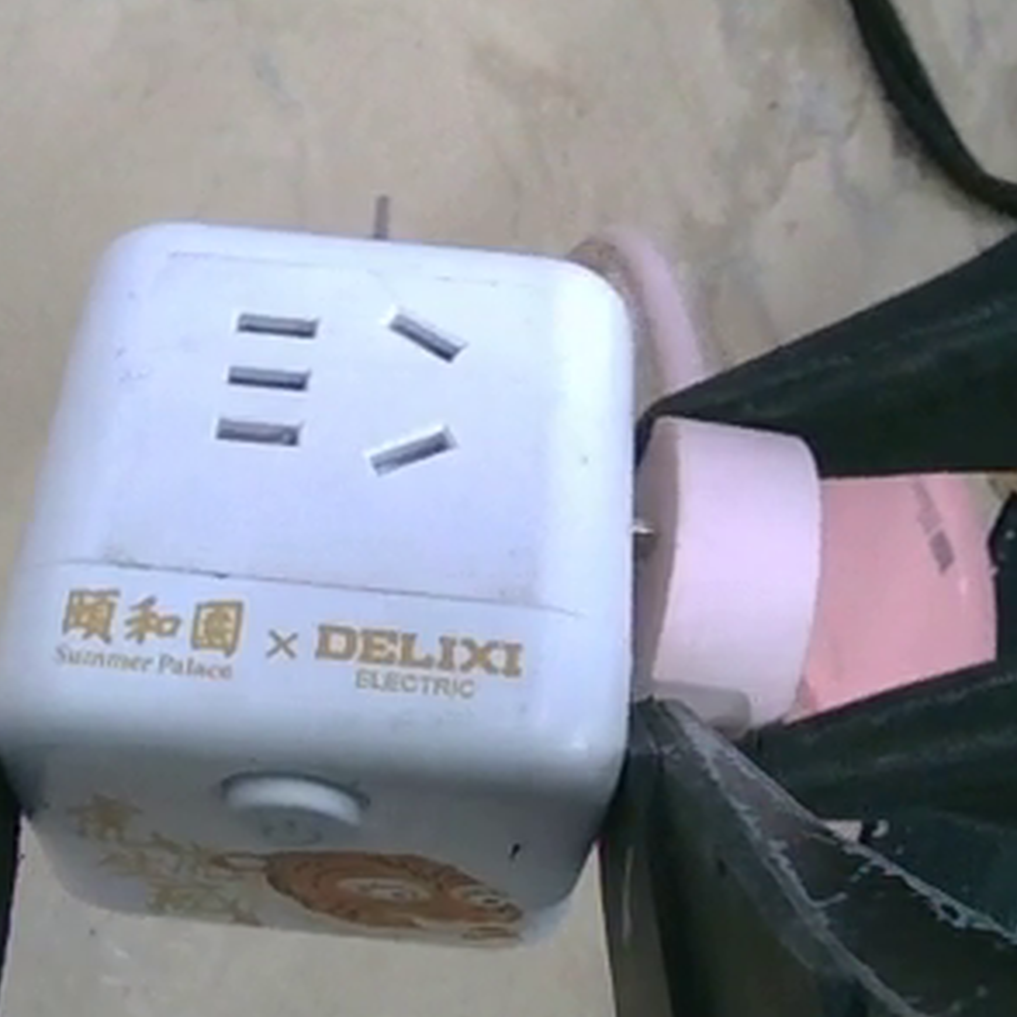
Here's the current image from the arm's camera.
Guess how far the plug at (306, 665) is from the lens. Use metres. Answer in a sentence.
Looking through the camera, the plug at (306, 665) is about 0.124m away.
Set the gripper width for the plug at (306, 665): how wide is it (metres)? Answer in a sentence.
A gripper closing on the plug at (306, 665) needs an opening of about 0.053m.
